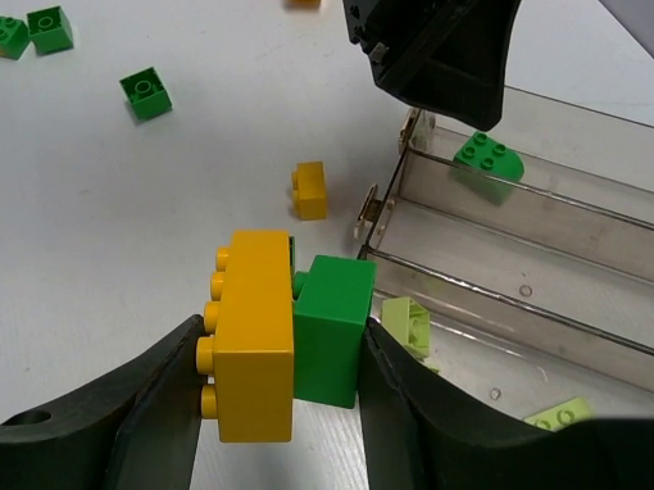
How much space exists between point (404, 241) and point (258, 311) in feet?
0.862

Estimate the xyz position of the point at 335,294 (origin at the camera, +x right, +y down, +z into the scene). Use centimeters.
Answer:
(0.2, 1.3, 13.6)

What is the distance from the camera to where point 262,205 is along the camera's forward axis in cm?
39.3

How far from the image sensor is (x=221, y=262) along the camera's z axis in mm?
150

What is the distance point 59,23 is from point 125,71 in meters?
0.077

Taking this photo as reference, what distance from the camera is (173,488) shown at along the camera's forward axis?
100 mm

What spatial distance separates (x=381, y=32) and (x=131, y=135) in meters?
0.265

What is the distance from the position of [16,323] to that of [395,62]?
0.314 m

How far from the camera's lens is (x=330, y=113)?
1.419 feet

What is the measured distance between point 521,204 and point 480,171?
0.038m

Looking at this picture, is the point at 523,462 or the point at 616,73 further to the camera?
the point at 616,73

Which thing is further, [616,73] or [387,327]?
[616,73]

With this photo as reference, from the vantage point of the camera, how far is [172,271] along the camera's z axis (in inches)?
14.50

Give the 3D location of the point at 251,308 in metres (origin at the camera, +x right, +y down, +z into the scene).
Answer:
(-0.019, 0.016, 0.127)

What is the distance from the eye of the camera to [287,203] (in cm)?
39.3

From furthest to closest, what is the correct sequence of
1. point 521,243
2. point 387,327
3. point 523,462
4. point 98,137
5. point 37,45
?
1. point 37,45
2. point 98,137
3. point 521,243
4. point 387,327
5. point 523,462

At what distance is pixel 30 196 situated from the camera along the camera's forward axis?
0.398 m

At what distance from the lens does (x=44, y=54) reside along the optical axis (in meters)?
0.468

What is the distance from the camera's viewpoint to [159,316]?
35.2 centimetres

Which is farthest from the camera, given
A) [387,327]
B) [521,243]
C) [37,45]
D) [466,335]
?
[37,45]

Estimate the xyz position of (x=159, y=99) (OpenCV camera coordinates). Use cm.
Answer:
(-14.0, -12.1, 42.0)

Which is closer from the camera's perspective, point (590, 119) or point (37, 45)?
point (590, 119)

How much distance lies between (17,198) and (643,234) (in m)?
0.457
